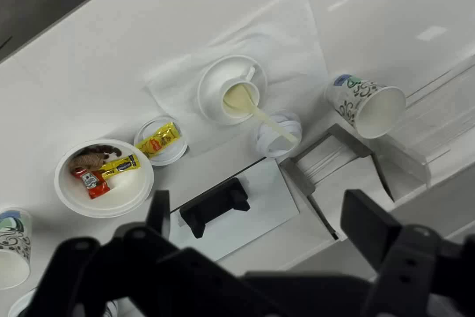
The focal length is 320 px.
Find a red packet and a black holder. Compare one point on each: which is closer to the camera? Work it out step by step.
Red packet: pixel (92, 182), depth ~ 53.5 cm
Black holder: pixel (216, 205), depth ~ 63.8 cm
Comparison: 53.5 < 63.8
Closer: red packet
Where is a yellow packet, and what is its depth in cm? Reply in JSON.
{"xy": [120, 167], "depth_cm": 53.9}
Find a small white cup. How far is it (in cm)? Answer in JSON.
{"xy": [238, 99], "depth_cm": 49.9}
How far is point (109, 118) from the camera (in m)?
0.51
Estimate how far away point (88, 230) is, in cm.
62.8
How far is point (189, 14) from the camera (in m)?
0.46
